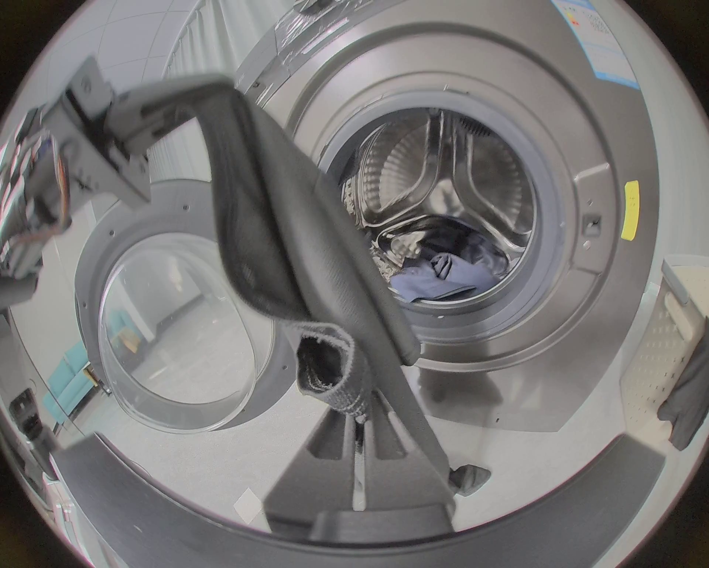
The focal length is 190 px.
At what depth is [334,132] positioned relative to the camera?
193 millimetres

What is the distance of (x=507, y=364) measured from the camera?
226 mm

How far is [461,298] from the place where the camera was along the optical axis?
0.32m

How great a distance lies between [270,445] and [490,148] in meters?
0.99

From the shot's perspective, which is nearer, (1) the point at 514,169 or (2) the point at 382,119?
(2) the point at 382,119

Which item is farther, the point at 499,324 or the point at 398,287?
the point at 398,287

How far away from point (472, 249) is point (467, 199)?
0.15 metres

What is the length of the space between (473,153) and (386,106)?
305mm

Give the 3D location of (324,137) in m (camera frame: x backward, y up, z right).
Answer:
(-0.207, 0.185, -0.040)

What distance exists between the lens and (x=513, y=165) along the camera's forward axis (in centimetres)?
29.7

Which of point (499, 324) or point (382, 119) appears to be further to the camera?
point (499, 324)

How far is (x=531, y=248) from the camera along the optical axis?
17.7cm

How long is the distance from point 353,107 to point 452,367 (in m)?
0.40

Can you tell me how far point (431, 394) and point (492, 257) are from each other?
0.37 m

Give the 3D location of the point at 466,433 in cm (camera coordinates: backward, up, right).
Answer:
(-34.5, -35.9, 26.7)

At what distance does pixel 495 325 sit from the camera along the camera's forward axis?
8.46 inches

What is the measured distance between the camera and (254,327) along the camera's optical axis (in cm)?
25.5

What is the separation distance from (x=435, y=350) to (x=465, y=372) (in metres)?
0.07

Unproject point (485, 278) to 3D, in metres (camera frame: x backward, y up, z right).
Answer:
(-0.360, 0.010, 0.275)

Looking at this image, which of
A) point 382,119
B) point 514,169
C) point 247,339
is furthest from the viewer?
point 514,169

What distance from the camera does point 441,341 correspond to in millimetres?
274

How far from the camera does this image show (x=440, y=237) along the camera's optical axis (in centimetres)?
52.2

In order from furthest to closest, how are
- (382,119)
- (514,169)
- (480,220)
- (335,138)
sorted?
(480,220)
(514,169)
(335,138)
(382,119)
